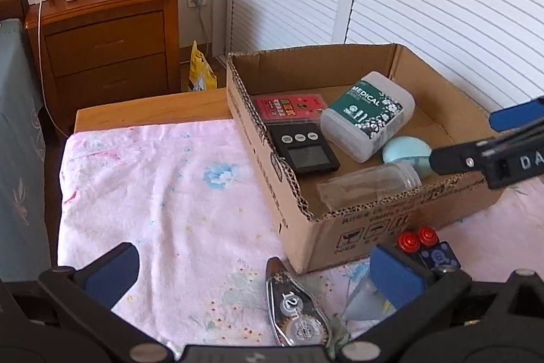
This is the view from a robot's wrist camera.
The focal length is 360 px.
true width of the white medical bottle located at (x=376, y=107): 6.4 cm.
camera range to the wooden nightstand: 101.4 cm.
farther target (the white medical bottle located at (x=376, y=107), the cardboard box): The white medical bottle.
